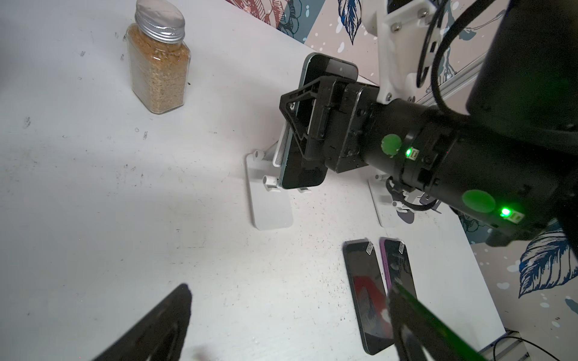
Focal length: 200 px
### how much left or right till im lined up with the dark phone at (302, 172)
2.0 cm to the right

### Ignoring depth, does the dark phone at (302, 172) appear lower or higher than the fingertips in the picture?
higher

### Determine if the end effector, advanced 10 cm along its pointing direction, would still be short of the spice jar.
yes

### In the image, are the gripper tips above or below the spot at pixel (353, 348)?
above

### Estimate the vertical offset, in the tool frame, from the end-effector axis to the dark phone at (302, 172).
2.2 cm down

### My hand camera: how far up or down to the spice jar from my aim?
9.9 cm up

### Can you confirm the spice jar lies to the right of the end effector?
no

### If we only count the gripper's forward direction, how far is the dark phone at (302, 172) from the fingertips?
about 16.7 cm

